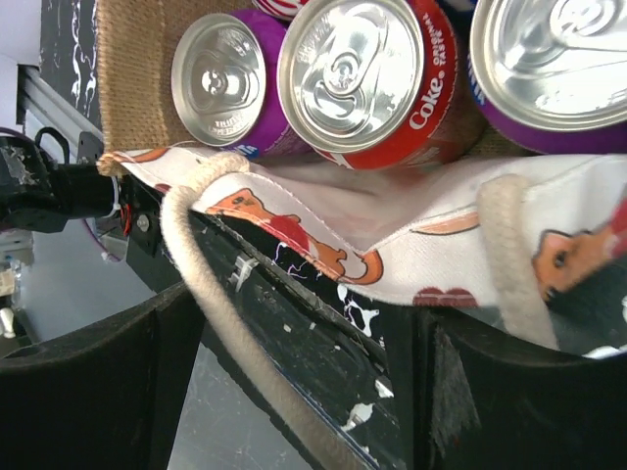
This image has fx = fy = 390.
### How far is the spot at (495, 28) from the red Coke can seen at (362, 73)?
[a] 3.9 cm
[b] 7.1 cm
[a]

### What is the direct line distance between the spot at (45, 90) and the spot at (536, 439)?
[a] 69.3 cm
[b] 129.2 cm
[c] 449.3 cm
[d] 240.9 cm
[a]

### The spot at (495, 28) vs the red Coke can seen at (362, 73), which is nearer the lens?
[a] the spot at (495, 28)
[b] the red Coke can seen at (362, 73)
[a]

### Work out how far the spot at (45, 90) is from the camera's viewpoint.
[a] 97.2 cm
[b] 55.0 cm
[b]

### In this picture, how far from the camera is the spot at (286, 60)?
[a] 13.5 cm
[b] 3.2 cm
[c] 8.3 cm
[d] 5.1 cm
[a]

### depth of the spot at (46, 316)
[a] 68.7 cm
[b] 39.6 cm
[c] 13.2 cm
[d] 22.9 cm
[a]

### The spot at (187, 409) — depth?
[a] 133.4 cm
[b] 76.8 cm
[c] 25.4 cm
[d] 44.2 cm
[d]

